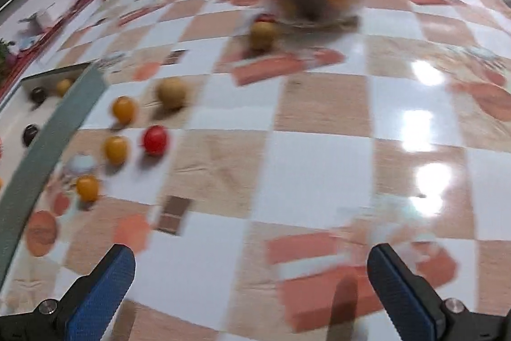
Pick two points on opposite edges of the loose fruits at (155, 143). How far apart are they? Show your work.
Actual span ≈ 2.2 cm
Endpoints: (155, 125), (155, 156)
Span in the image = 156 − 125 = 31 px
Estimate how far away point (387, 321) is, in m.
0.106
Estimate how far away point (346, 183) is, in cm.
15.0
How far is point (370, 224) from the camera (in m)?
0.135
